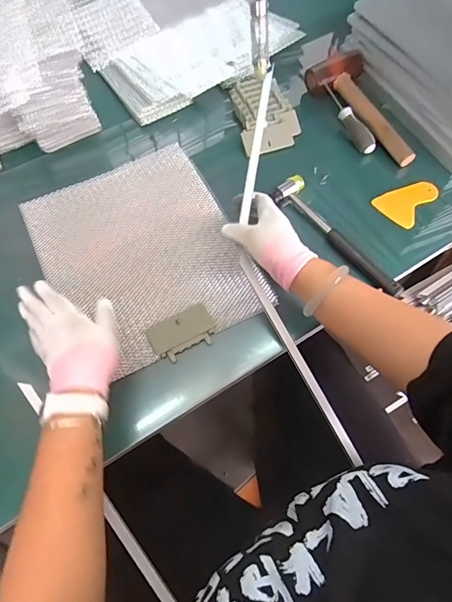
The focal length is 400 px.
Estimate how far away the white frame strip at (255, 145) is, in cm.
55.8
